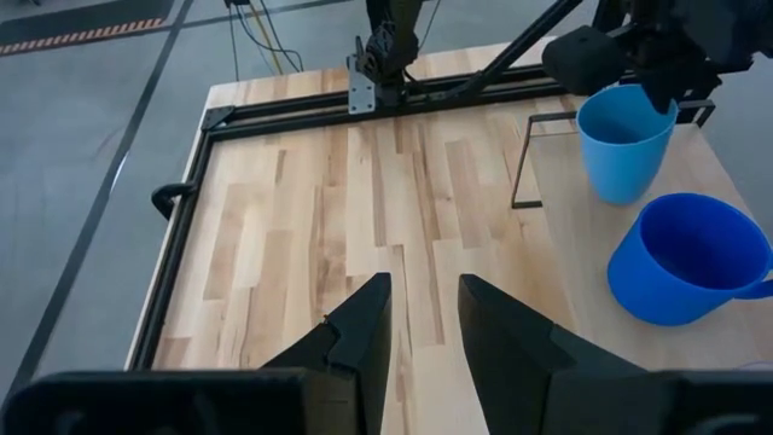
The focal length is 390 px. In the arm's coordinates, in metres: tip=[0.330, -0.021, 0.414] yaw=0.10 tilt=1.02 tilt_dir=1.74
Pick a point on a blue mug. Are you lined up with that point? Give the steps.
Blue mug: at (689, 261)
Where the gripper would land if it went straight down: below the picture
Error right in the picture ~ 0.232 m
Error up in the picture ~ 0.133 m
Picture right, in the arm's axes = (cos(yaw), sin(yaw)) = (cos(0.10), sin(0.10)) = (0.995, 0.100)
Picture up, in the arm's axes = (-sin(yaw), cos(yaw)) = (-0.100, 0.995)
Move = error right * picture right + error up * picture up = 0.232 * (0.995, 0.100) + 0.133 * (-0.100, 0.995) = (0.218, 0.156) m
Target = tip + move = (0.330, -0.021) + (0.218, 0.156) = (0.548, 0.135) m
Distance to move = sqrt(0.218**2 + 0.156**2) = 0.268 m
Lined up (within 0.02 m)? 0.268 >= 0.02, so no
